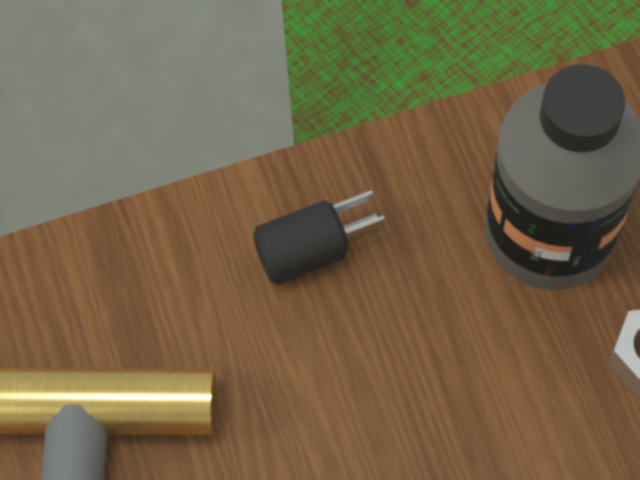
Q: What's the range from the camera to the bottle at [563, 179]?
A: 596 millimeters.
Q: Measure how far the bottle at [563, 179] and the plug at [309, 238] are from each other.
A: 116 millimeters.
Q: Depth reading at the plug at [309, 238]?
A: 658 millimeters.
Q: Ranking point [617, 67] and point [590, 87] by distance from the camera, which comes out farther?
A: Point [617, 67].
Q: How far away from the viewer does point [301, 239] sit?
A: 658 millimeters.
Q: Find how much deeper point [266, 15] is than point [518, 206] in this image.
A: 531 millimeters.
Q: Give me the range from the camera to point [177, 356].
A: 668 millimeters.
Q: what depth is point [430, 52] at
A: 1663 millimeters.
